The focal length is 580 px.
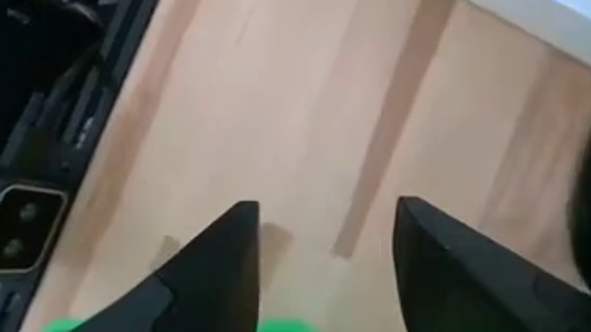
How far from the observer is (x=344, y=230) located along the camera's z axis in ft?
0.888

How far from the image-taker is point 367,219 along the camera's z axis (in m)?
0.269

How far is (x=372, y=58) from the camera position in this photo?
0.275 m

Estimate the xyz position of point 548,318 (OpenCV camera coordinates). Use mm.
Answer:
(27, 16, 65)

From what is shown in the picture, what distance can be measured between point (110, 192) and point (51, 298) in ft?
0.213

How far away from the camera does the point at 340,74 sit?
278mm

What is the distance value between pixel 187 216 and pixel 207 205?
0.038ft

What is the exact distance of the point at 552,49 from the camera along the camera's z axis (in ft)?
0.836

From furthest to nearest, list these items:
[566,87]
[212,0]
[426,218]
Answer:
[212,0]
[566,87]
[426,218]

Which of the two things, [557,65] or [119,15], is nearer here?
[557,65]

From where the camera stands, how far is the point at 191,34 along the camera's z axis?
300 mm

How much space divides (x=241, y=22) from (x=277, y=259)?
0.393 ft

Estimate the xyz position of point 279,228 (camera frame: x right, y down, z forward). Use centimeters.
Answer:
(-0.8, 2.9, 27.8)

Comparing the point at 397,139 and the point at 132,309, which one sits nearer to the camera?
the point at 132,309

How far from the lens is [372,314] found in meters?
0.264

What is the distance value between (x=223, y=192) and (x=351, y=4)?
111mm

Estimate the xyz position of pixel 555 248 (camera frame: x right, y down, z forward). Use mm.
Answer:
(107, 34, 248)

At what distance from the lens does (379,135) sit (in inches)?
10.64

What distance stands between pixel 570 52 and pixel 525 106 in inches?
1.16

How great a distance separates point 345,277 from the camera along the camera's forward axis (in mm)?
269

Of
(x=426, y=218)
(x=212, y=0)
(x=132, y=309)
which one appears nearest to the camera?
(x=132, y=309)

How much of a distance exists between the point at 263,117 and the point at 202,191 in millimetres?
48

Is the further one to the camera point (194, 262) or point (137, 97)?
point (137, 97)
